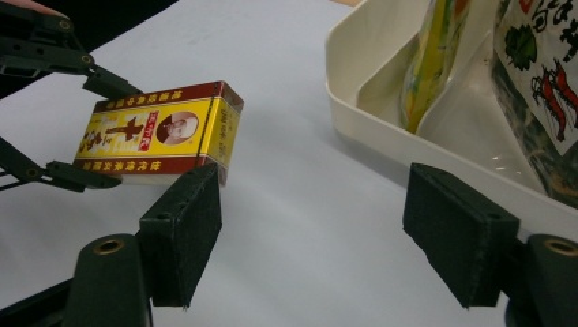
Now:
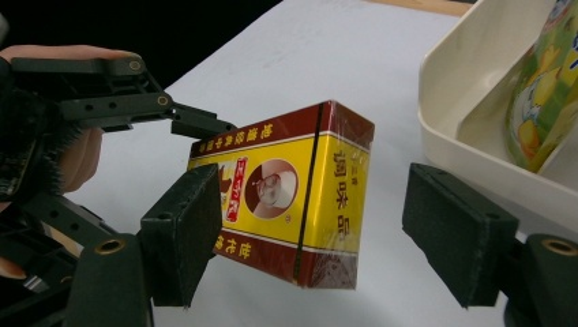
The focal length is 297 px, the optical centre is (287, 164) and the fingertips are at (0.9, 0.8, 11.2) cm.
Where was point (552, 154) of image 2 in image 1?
[424, 116]
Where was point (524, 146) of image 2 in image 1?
[407, 112]
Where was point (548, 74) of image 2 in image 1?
[423, 52]
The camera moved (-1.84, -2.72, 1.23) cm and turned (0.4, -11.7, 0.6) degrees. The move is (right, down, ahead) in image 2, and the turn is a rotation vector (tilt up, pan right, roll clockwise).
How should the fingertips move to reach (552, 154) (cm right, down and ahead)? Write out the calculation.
Same point in image 1: (424, 116)
Lens distortion: small
Corrected for the turn = (424, 116) rotated by (-0.4, 11.7, -0.6) degrees = (506, 110)
Parallax in x = 506 - 552 = -46 px
Pixels from centre = 506 - 287 = 219 px
Depth = (focal length * move right - pixels from centre * move ahead) / parallax = (297 * (-1.84) - 219 * 1.23) / (-46) = (-546.48 - 269.37) / (-46) = -815.85 / (-46) = 17.7 cm
Right of the camera: about 16.0 cm
Down from the camera: about -0.6 cm
From the fingertips = (right, down, depth) - fingertips = (16.0, -0.6, 17.7) - (0.9, 0.8, 11.2) = (15.1, -1.4, 6.5) cm
Would closing now pinch that exact spot? no
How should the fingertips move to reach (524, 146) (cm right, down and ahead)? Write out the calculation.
Same point in image 1: (407, 112)
Lens distortion: small
Corrected for the turn = (407, 112) rotated by (-0.4, 11.7, -0.6) degrees = (484, 107)
Parallax in x = 484 - 524 = -40 px
Pixels from centre = 484 - 287 = 197 px
Depth = (focal length * move right - pixels from centre * move ahead) / parallax = (297 * (-1.84) - 197 * 1.23) / (-40) = (-546.48 - 242.31) / (-40) = -788.79 / (-40) = 19.7 cm
Right of the camera: about 15.9 cm
Down from the camera: about -1.2 cm
From the fingertips = (right, down, depth) - fingertips = (15.9, -1.2, 19.7) - (0.9, 0.8, 11.2) = (15.0, -2.0, 8.5) cm
Would closing now pinch that exact spot? no
